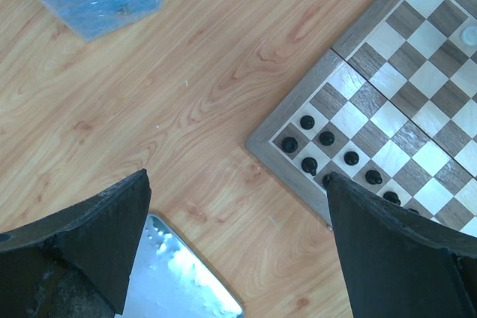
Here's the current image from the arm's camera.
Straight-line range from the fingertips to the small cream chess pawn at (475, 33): 32.2 centimeters.
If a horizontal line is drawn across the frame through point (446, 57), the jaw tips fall below it.
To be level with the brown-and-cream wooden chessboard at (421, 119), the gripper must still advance 15.6 centimeters.
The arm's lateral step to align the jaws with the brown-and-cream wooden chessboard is 19.5 centimeters to the right.
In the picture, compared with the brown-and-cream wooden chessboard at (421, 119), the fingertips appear lower.
